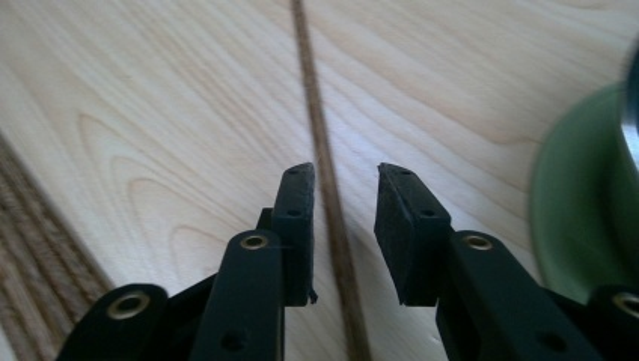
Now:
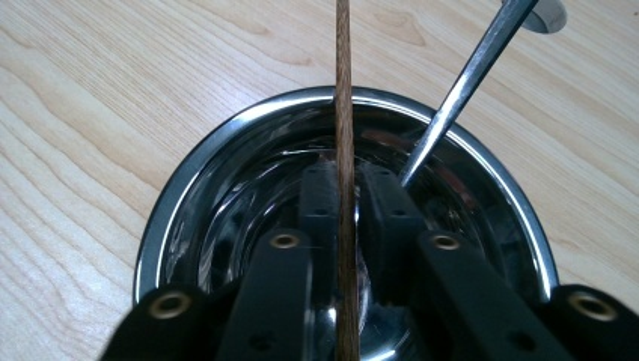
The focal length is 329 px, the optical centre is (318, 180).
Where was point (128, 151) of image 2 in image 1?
[423, 87]
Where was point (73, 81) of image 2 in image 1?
[353, 22]
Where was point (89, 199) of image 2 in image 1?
[394, 132]
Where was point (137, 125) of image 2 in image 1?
[427, 63]
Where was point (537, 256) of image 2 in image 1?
out of view
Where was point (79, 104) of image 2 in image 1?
[363, 42]
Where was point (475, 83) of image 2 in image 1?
out of view
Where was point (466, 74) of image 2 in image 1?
out of view
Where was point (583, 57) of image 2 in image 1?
out of view
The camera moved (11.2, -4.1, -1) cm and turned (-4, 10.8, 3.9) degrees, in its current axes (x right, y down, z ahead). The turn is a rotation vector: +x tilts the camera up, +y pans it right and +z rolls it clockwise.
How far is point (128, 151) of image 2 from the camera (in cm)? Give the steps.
In image 1: (423, 87)
Lens distortion: small
Without the rotation = (423, 87) rotated by (4, -10.8, -3.9) degrees = (352, 61)
Shift in x = 352 - 128 = 224 px
Pixels from centre = 352 - 318 = 34 px
Depth = (focal length × move right - pixels from centre × move ahead) / shift = (329 × 11.2 - 34 × (-1)) / 224 = (3684.8 - (-34)) / 224 = 3718.8 / 224 = 16.6 cm
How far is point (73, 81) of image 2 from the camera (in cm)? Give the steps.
In image 1: (353, 22)
Lens distortion: small
Without the rotation = (353, 22) rotated by (4, -10.8, -3.9) degrees = (279, -7)
Shift in x = 279 - 73 = 206 px
Pixels from centre = 279 - 318 = -39 px
Depth = (focal length × move right - pixels from centre × move ahead) / shift = (329 × 11.2 - (-39) × (-1)) / 206 = (3684.8 - 39) / 206 = 3645.8 / 206 = 17.7 cm
